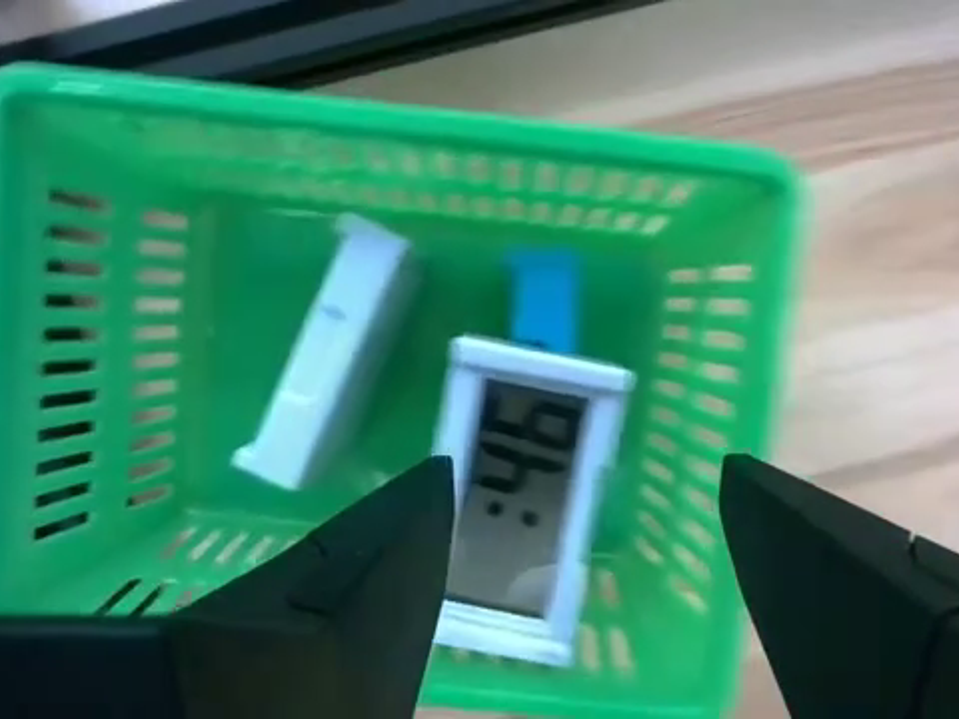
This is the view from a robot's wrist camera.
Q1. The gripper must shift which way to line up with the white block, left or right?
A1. Left

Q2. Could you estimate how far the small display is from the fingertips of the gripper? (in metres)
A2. 0.023 metres

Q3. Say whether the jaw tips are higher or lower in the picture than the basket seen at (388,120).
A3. Lower

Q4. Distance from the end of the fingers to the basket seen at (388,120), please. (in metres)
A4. 0.072 metres

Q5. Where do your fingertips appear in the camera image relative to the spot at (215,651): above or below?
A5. Above

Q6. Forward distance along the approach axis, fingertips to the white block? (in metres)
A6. 0.036 metres

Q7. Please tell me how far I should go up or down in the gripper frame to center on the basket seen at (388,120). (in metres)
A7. Up by 0.057 metres

